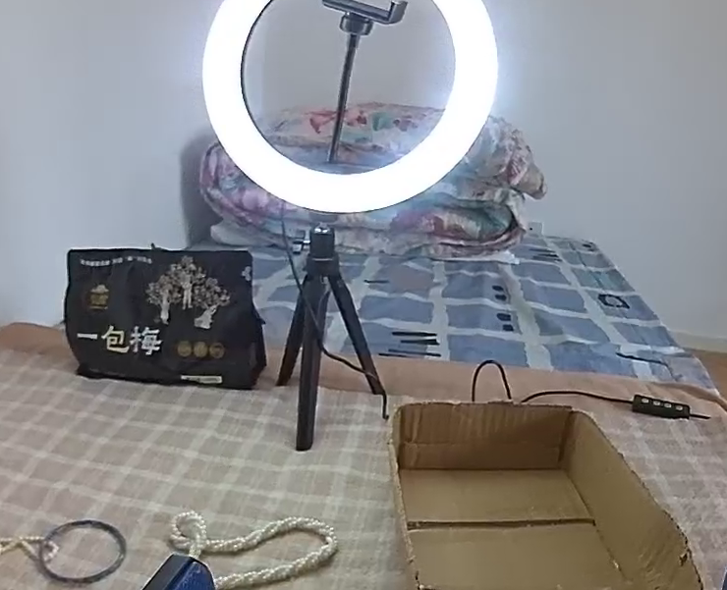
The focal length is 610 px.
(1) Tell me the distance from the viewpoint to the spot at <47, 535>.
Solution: Close to 15.6 in.
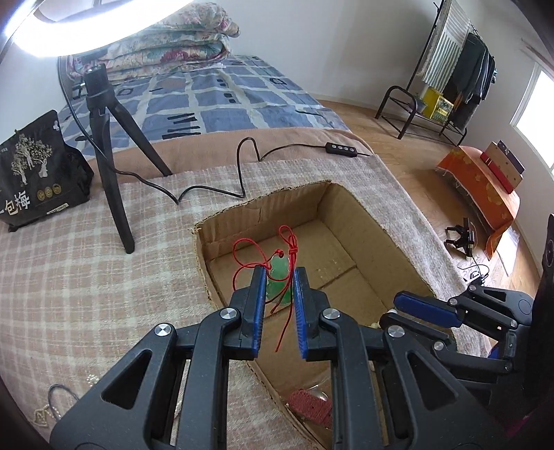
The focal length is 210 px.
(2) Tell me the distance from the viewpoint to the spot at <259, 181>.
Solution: Close to 11.8 in.
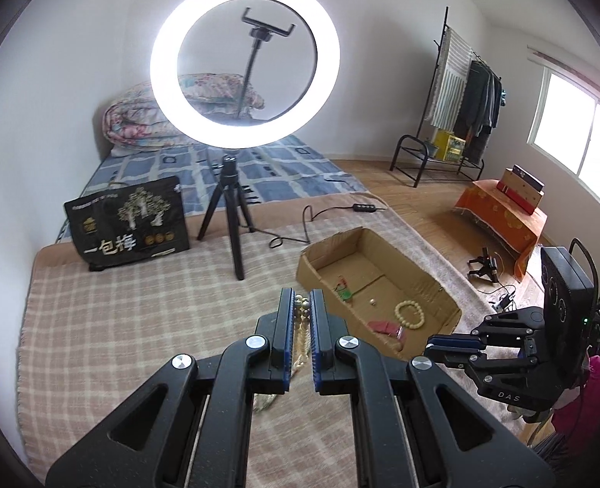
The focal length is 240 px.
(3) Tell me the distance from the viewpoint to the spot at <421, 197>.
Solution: Close to 64.0 in.
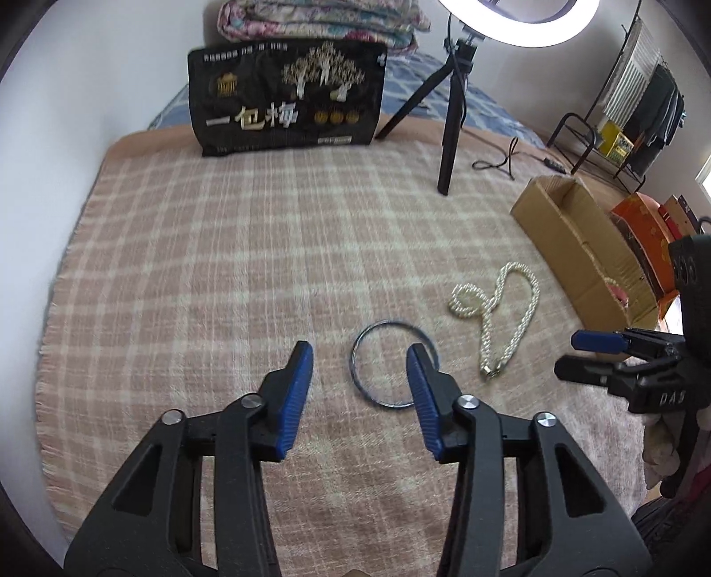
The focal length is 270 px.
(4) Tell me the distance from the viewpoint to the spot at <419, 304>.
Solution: Close to 8.8 in.
